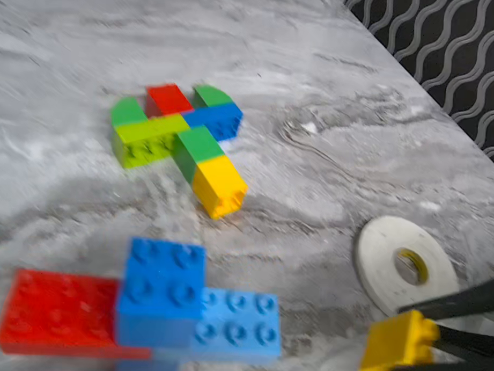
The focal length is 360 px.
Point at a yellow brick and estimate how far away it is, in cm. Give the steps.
Pixel: (219, 187)
Edges: (202, 161), (234, 211)
Apparent size = sqrt((234 - 202)**2 + (211 - 161)**2) = 59 px
Real size ~ 5.1 cm
Distance = focal length * real size / apparent size = 360 * 5.1 / 59 = 31.1 cm
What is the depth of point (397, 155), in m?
0.498
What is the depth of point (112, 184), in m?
0.317
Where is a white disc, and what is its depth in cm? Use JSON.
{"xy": [394, 240], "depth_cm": 39.1}
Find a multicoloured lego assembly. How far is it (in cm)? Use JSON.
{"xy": [154, 321], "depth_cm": 14.2}
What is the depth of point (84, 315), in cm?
16.4
